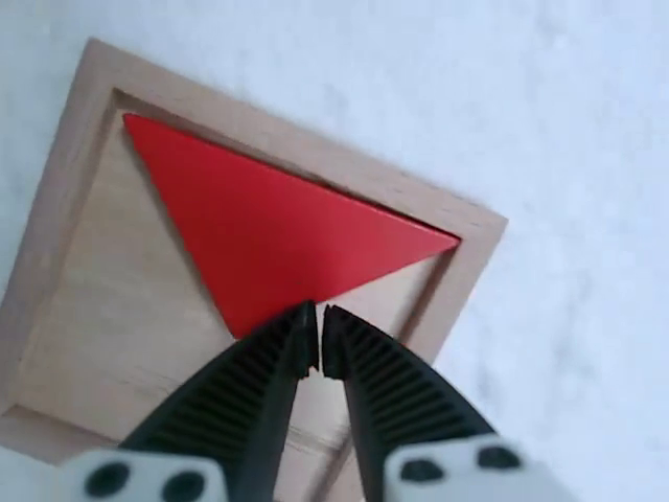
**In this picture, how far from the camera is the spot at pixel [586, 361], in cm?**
About 14.4 cm.

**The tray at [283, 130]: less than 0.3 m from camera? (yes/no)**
Yes.

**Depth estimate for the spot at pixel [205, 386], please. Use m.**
About 0.095 m.

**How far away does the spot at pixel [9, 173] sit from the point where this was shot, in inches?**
About 5.2 in.

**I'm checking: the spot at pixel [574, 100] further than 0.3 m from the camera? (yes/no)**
No.

